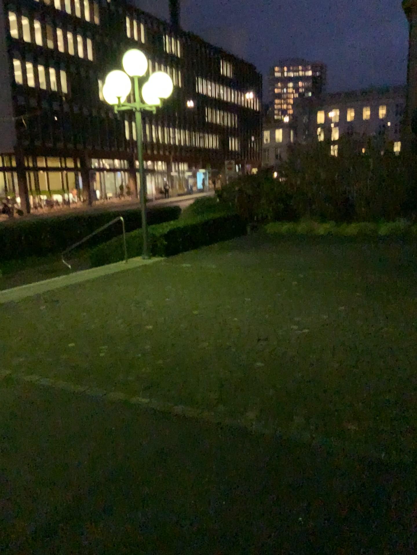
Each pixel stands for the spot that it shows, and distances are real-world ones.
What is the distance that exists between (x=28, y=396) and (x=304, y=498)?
220cm

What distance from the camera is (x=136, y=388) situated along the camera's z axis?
3555 mm

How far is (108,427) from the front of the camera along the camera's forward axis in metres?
3.01

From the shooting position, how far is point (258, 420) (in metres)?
3.02

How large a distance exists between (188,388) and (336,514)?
156 cm

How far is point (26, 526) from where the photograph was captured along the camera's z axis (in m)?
2.17

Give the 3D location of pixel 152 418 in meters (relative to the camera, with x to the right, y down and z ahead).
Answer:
(-0.37, 0.98, 3.10)

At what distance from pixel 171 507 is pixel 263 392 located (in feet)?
4.27

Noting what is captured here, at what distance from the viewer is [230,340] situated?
4.48m

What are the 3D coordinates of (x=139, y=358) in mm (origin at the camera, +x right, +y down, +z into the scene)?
(-613, 773, 4141)

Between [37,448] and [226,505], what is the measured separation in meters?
1.25

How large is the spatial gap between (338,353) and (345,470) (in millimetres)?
1648

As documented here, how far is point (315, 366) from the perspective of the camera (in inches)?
149

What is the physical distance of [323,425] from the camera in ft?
9.60

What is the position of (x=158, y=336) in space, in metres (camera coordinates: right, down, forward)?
(-0.49, 0.65, 4.67)

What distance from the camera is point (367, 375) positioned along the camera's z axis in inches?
141

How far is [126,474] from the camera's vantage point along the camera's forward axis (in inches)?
99.5
